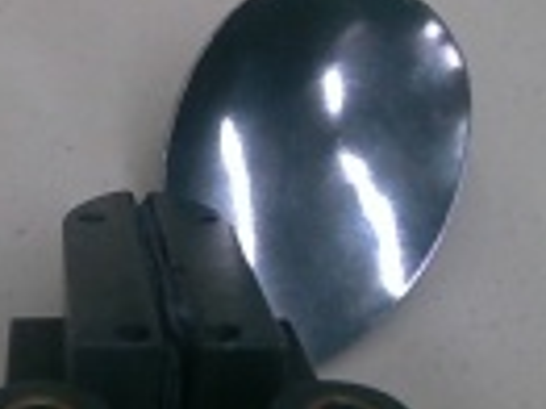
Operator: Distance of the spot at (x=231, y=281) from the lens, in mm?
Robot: Somewhere near 85 mm.
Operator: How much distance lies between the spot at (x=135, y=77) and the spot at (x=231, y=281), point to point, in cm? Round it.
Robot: It comes to 5 cm.
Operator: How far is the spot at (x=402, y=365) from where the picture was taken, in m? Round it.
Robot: It's 0.11 m away.
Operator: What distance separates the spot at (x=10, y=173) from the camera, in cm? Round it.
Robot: Close to 11 cm.
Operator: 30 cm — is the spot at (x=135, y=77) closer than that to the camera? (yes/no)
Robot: Yes
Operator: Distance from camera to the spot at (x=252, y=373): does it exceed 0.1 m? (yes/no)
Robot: No
